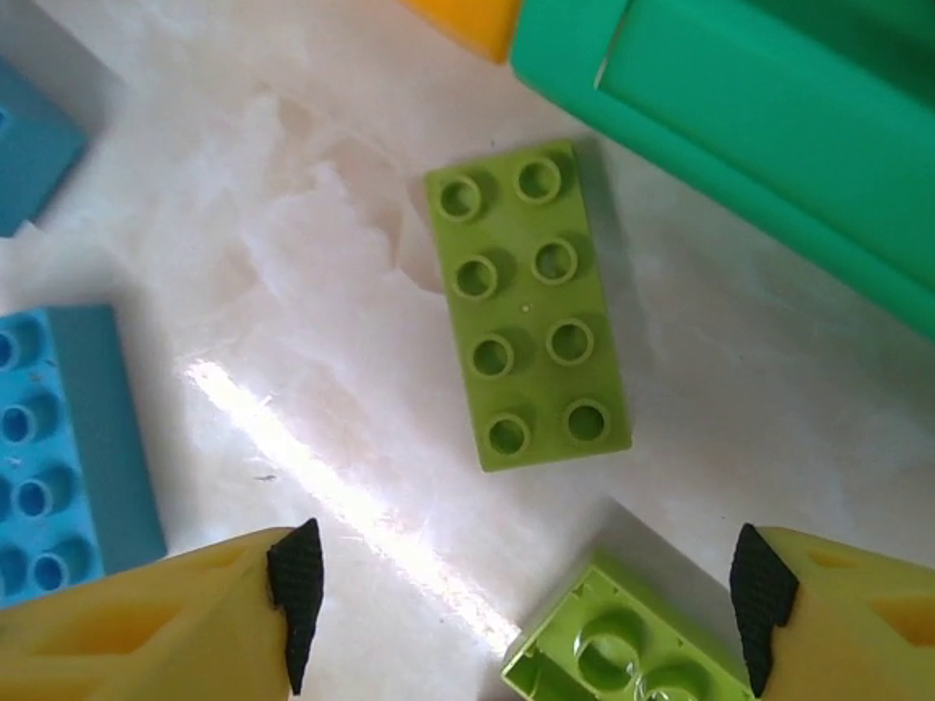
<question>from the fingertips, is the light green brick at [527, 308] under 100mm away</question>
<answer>Yes</answer>
